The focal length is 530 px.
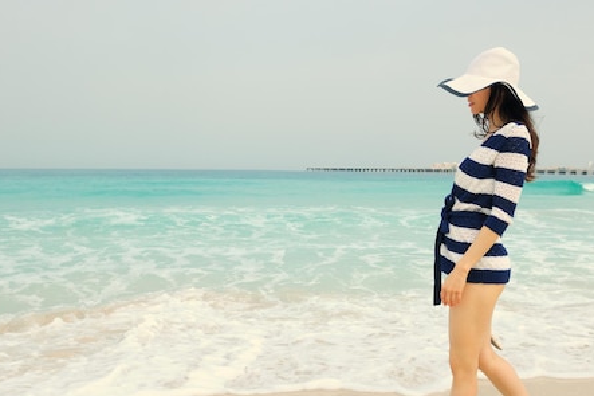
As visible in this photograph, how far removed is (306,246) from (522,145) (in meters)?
8.11

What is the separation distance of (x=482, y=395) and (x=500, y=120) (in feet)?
6.22

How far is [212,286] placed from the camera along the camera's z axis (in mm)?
6760

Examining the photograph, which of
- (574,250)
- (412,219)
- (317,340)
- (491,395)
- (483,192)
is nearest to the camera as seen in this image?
(483,192)

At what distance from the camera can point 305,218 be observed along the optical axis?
51.2ft

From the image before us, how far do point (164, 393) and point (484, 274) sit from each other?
2226 millimetres

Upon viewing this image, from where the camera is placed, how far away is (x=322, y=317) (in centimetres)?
527

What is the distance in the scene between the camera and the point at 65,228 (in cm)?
1291

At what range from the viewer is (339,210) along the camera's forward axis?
60.5 ft

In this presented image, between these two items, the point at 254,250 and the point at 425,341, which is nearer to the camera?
the point at 425,341

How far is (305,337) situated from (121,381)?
1579mm

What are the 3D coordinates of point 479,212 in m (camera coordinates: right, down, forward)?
(0.78, 0.06, 2.20)

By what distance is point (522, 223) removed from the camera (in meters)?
14.1

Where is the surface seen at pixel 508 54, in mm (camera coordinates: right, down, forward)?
(896, -606, 2204)

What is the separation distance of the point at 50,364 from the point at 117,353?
46 cm

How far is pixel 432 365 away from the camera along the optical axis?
12.5ft

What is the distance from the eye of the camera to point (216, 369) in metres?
3.85

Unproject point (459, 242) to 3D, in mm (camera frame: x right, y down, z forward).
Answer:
(702, 191, 2231)

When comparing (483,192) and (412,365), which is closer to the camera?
(483,192)

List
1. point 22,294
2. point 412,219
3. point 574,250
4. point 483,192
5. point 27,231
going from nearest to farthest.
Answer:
point 483,192
point 22,294
point 574,250
point 27,231
point 412,219

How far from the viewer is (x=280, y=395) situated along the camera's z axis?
3346 millimetres

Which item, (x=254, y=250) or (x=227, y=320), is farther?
(x=254, y=250)

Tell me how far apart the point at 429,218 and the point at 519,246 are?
19.3ft
